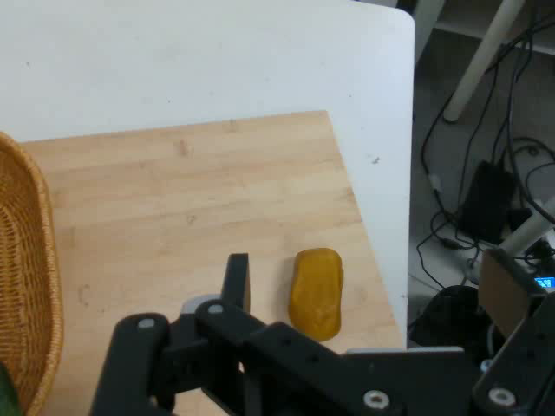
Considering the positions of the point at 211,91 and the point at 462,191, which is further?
the point at 462,191

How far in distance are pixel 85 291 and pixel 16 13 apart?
15.70 inches

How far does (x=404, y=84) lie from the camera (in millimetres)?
696

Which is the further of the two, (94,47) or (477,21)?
(477,21)

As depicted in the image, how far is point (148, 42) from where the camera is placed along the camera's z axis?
2.233 ft

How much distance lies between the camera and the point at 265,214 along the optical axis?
1.866 feet

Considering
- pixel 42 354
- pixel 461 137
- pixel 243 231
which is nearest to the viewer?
pixel 42 354

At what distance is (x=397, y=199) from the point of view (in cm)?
60.4

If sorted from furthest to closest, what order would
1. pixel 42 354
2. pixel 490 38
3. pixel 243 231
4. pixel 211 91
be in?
pixel 490 38
pixel 211 91
pixel 243 231
pixel 42 354

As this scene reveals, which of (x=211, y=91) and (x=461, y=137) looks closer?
(x=211, y=91)

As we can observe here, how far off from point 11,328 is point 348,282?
12.65 inches

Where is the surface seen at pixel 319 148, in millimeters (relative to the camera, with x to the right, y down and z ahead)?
(50, -71, 628)

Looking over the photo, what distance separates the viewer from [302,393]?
105mm

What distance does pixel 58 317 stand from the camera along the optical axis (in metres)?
0.439

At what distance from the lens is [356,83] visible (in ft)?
2.258

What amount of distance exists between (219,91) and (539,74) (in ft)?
5.109

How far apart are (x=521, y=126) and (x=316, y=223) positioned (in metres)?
1.385

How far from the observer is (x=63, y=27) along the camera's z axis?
2.220 feet

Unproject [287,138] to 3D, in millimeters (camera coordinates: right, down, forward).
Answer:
(11, -84, 632)

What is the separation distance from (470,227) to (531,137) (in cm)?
44.8

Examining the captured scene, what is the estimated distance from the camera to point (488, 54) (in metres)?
1.456

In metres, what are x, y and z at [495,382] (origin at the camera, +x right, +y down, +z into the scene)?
(0.041, 0.033, 0.100)

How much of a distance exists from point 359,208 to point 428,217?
3.246ft
